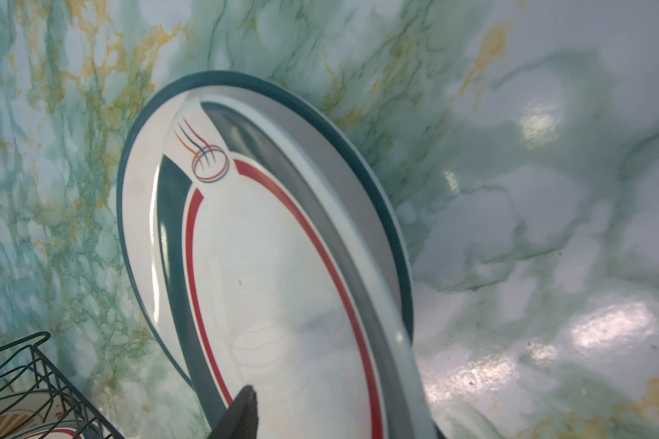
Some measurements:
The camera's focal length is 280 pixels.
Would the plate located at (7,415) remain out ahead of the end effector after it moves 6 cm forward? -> yes
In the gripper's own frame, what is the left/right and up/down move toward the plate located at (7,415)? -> 35.7 cm left, then 22.6 cm down
